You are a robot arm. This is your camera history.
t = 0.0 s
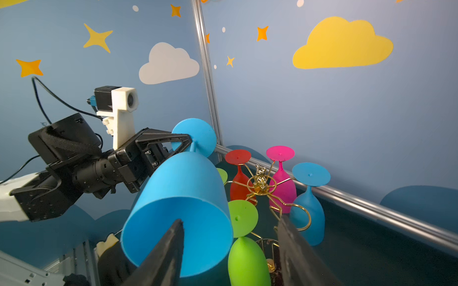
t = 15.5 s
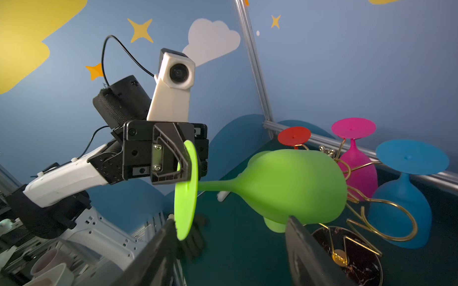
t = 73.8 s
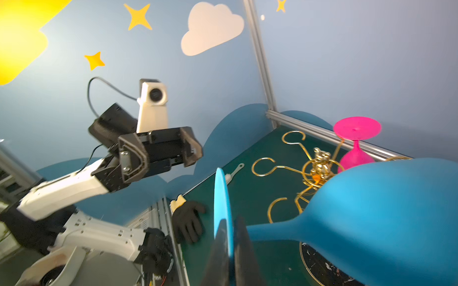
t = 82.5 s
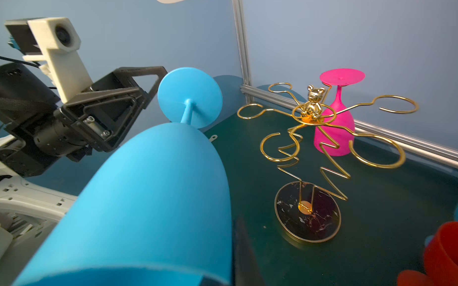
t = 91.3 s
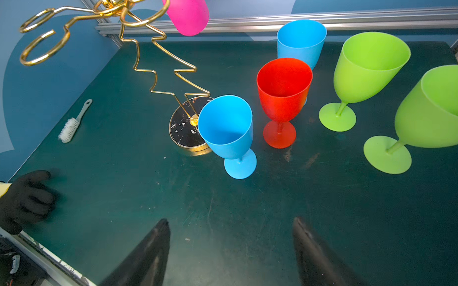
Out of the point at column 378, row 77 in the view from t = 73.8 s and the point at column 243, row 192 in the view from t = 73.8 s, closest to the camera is the point at column 378, row 77 in the view from t = 73.8 s.
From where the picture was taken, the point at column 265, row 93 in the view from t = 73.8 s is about 36.7 inches away.
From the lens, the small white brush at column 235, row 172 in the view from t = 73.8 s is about 32.3 inches away.
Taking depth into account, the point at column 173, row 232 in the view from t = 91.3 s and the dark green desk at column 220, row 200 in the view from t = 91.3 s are 4.4 inches apart.
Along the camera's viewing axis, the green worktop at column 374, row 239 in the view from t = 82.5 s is 15.5 inches out.
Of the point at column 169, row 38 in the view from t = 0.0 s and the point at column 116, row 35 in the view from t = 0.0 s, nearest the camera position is the point at column 116, row 35 in the view from t = 0.0 s.
